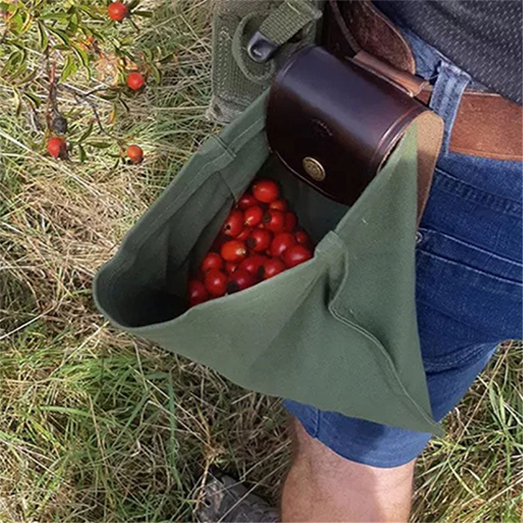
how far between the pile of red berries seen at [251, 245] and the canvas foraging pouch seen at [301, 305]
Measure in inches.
5.1
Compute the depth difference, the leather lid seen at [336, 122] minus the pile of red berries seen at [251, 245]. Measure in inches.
-4.9
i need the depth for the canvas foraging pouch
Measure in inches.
29.6
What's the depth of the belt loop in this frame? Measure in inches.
28.6
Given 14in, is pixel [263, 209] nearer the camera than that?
nope
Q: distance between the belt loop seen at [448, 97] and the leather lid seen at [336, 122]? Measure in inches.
3.0
